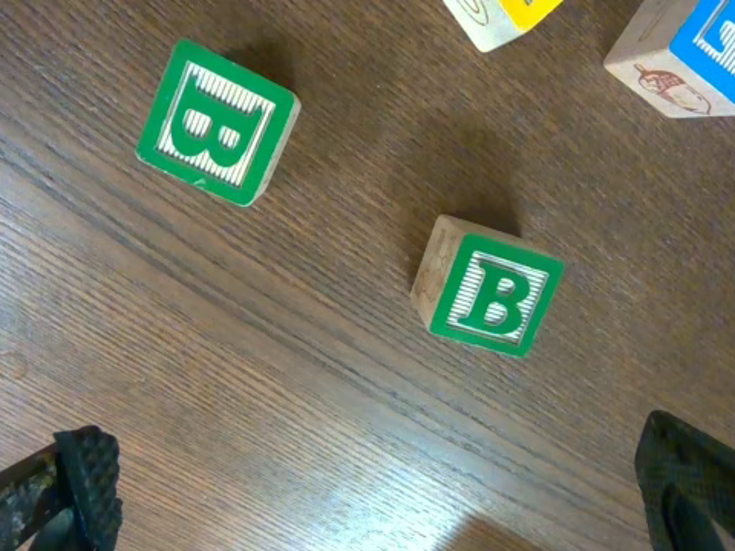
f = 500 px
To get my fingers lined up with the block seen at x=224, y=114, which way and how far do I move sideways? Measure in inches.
From here, 1.3 inches to the left.

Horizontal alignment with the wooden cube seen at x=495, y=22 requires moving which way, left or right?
Right for the wooden cube seen at x=495, y=22.

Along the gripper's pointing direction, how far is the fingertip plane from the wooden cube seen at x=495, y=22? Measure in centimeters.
7.1 centimeters ahead.

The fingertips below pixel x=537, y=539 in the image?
No.

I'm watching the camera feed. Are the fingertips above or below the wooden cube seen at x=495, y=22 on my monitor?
In the image, the fingertips are below the wooden cube seen at x=495, y=22.

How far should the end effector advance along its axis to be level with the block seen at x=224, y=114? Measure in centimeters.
Approx. 5.2 centimeters.

